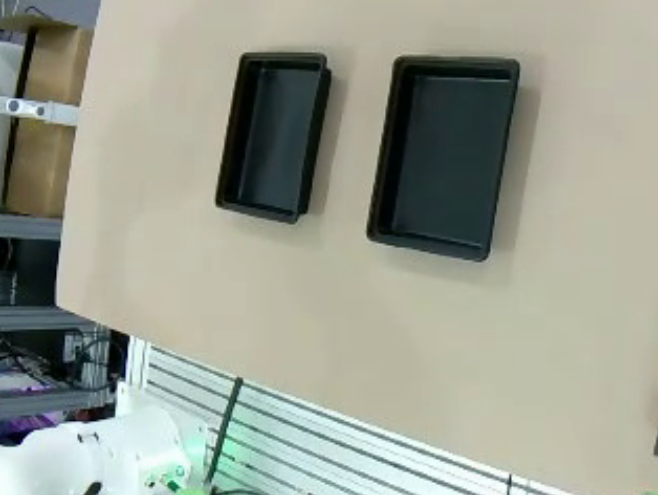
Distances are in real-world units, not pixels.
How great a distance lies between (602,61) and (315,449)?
2.075 feet

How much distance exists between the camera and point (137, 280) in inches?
41.00

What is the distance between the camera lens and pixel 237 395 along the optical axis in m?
1.090

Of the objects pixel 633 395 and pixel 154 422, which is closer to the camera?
pixel 633 395

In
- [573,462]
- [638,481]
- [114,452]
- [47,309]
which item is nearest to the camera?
[638,481]

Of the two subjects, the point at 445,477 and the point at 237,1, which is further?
the point at 237,1

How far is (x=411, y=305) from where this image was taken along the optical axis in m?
0.754

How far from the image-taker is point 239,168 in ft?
2.988

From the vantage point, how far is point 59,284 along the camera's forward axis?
117.6 cm

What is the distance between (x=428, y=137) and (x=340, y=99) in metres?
0.128

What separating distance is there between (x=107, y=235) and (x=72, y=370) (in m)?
1.536

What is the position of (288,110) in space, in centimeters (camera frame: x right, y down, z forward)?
(-4.9, -16.1, 87.3)

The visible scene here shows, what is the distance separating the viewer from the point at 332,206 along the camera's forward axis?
2.716ft

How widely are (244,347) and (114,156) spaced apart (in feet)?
1.278

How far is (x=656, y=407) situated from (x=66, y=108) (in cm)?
181.9

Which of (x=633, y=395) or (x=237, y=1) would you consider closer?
(x=633, y=395)

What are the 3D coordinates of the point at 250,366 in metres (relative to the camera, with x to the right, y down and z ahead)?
(-0.096, 0.141, 0.894)

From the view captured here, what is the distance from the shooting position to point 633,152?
0.618 m

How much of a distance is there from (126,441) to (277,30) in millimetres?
648

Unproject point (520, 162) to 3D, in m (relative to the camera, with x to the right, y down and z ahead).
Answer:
(0.179, -0.081, 0.688)

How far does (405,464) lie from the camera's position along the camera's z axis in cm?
90.0

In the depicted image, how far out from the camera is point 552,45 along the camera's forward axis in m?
0.671

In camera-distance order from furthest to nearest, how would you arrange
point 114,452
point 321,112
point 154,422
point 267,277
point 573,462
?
point 154,422 → point 114,452 → point 267,277 → point 321,112 → point 573,462
